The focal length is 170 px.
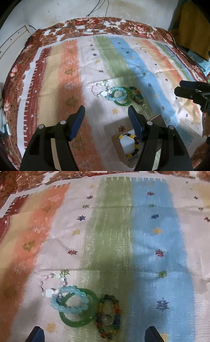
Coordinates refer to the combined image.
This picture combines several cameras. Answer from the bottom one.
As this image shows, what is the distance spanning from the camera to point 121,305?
0.280m

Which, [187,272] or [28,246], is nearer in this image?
[187,272]

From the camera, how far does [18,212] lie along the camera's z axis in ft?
1.828

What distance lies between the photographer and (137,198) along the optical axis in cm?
47.1

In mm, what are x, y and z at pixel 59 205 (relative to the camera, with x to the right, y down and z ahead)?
(-139, -164, 506)

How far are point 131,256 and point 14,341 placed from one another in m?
0.289

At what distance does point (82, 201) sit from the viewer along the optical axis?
0.500 meters

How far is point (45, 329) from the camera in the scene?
0.878 ft

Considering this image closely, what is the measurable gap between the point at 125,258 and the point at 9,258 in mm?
305

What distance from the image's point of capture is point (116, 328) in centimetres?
25.5

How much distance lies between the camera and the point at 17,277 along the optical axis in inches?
13.98

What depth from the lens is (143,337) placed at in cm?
23.9

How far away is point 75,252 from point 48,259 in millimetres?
65

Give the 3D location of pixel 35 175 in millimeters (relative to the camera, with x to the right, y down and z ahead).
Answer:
(-335, -420, 724)

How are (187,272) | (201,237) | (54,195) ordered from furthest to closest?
(54,195) → (201,237) → (187,272)

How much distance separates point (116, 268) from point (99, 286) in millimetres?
49

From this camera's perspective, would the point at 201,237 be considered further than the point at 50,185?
No
